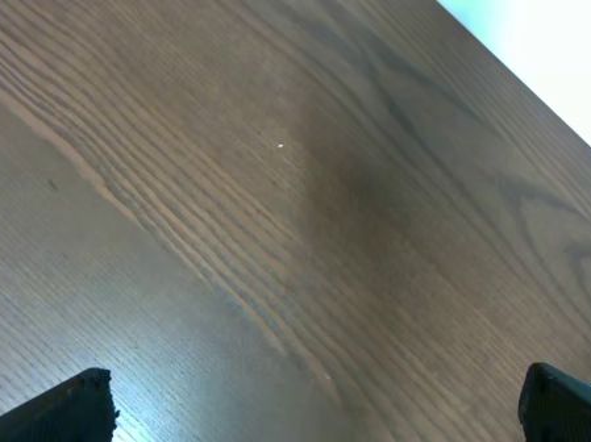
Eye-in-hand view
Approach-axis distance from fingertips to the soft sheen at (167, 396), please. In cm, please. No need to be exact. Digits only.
17
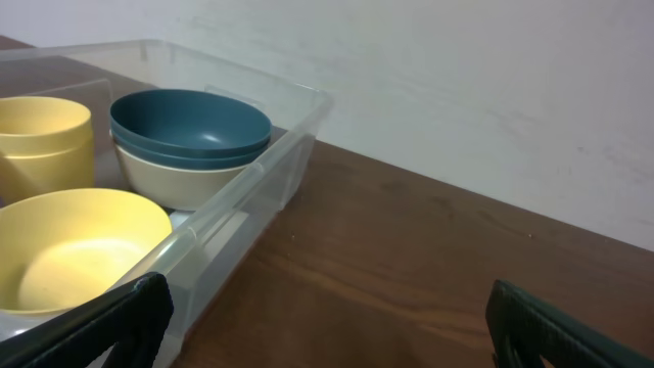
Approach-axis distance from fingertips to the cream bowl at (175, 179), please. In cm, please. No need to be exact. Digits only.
21
